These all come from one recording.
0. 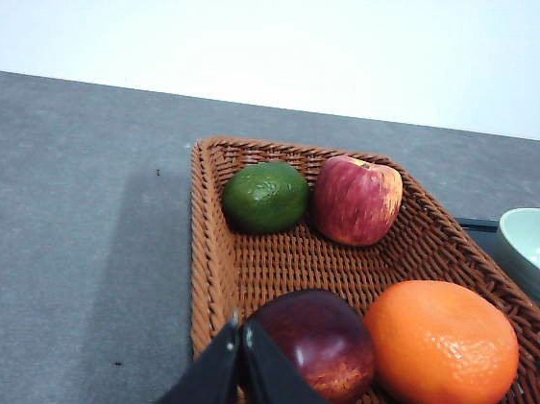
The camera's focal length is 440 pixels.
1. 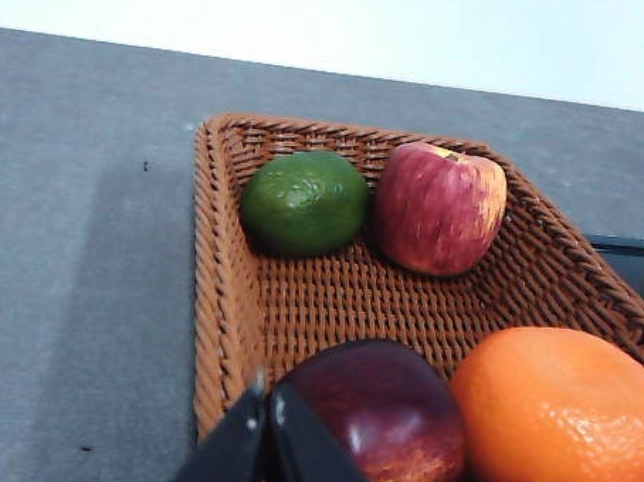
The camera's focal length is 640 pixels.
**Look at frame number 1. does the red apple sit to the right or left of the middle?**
Right

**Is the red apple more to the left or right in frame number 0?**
Right

